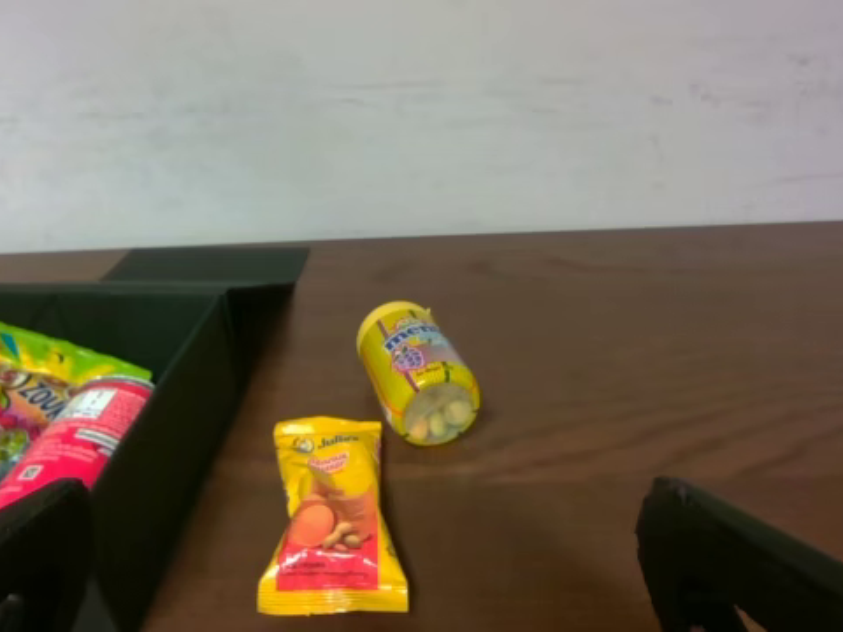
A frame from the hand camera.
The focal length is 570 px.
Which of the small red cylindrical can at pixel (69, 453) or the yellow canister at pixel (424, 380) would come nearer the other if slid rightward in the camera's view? the small red cylindrical can
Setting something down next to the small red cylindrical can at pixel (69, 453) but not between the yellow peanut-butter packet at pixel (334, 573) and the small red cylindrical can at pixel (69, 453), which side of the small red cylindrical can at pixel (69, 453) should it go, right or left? left
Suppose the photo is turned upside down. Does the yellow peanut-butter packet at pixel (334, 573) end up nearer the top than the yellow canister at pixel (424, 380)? yes
